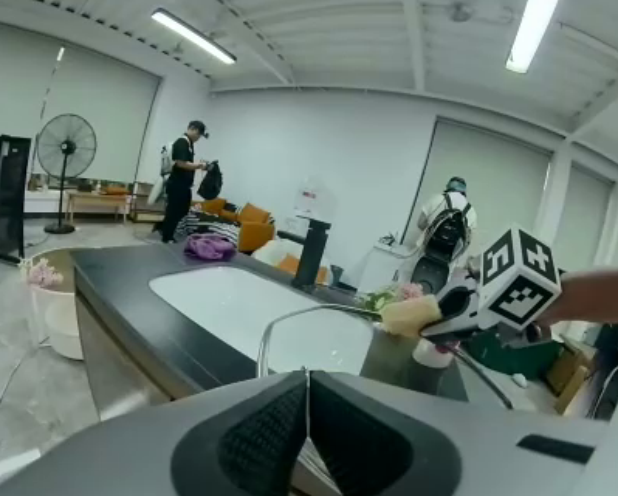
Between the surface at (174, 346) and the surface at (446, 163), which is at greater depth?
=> The surface at (446, 163) is deeper.
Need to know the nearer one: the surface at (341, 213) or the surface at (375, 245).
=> It's the surface at (375, 245).
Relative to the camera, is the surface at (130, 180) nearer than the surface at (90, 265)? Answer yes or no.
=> no
